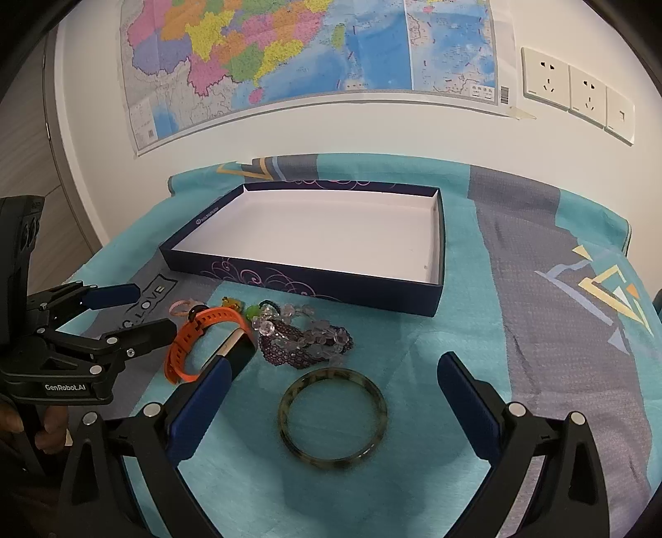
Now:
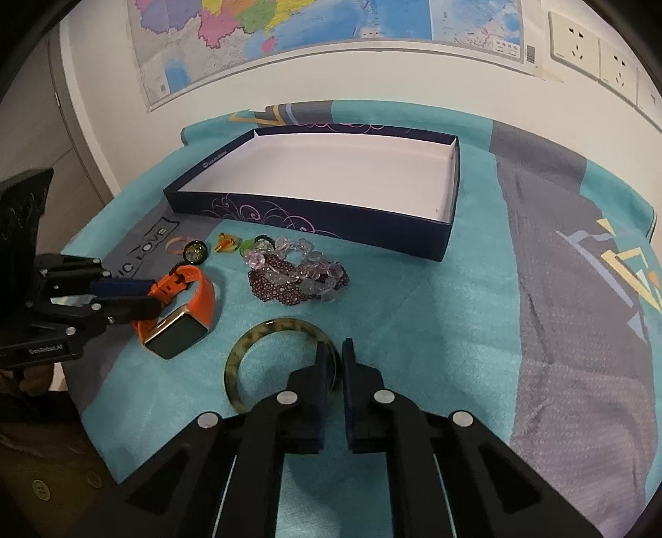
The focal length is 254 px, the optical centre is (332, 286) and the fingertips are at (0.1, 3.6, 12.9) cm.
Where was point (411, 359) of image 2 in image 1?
[417, 410]
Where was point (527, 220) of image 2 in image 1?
[508, 265]
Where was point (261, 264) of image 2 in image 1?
[271, 331]
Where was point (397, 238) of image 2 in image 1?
[393, 300]
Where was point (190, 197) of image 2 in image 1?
[188, 257]
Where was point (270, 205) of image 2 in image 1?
[271, 271]
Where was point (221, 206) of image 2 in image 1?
[222, 269]
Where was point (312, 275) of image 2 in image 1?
[319, 340]
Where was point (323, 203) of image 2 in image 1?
[323, 271]
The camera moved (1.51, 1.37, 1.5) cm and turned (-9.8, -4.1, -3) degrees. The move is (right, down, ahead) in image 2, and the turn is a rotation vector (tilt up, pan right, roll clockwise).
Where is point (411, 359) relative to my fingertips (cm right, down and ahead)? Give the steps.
Same point in image 1: (417, 410)
Lens distortion: too large to triangulate
Depth ~ 12.1 cm
Right of the camera ~ 4.0 cm
Down from the camera ~ 3.7 cm
Offset = (right, down, depth) - fingertips = (4.0, 3.7, 12.1) - (0.1, 3.6, 12.9) = (3.9, 0.1, -0.8) cm
Between the fingers? maybe
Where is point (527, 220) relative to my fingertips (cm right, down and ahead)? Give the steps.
Same point in image 1: (508, 265)
Lens distortion: too large to triangulate
Depth ~ 17.3 cm
Right of the camera ~ 17.5 cm
Down from the camera ~ -6.0 cm
Offset = (right, down, depth) - fingertips = (17.5, -6.0, 17.3) - (0.1, 3.6, 12.9) = (17.4, -9.6, 4.4) cm
Between the fingers? no
